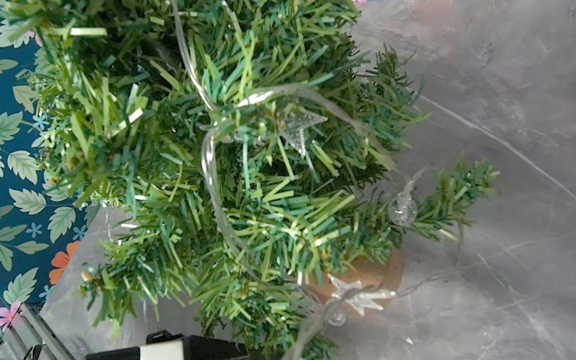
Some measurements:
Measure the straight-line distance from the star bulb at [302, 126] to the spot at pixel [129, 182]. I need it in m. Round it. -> That's roughly 0.07 m.
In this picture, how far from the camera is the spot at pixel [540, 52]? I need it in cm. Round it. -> The depth is 40 cm.
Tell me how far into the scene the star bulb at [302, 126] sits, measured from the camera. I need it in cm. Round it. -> Somewhere near 14 cm.
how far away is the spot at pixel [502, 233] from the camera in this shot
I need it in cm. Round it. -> I'd estimate 33 cm.
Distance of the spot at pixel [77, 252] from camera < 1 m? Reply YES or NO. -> YES.
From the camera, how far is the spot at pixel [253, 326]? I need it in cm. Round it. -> 20 cm from the camera.
